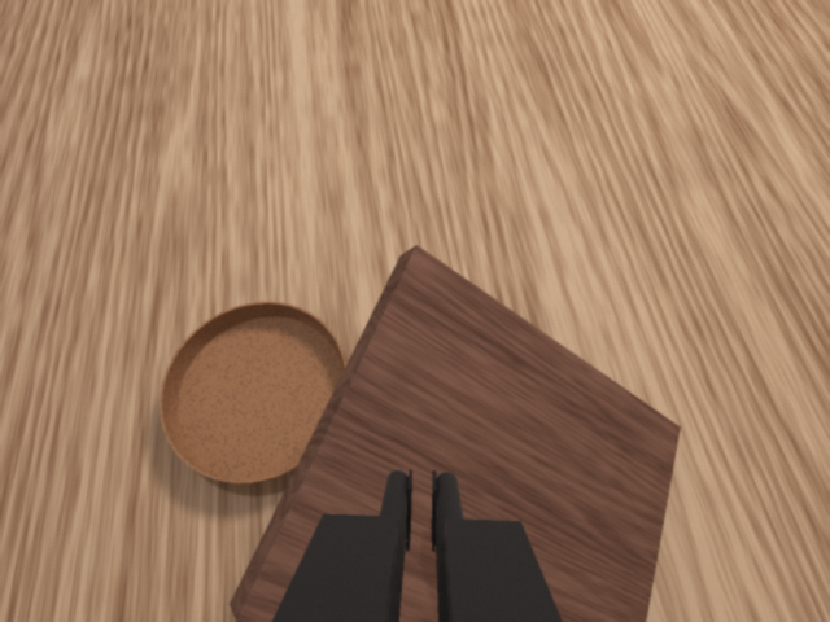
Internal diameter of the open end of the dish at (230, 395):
10.5 cm
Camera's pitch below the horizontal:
65 degrees
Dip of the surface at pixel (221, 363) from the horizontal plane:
0 degrees
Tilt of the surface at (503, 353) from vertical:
59 degrees
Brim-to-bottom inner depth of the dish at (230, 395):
1.4 cm
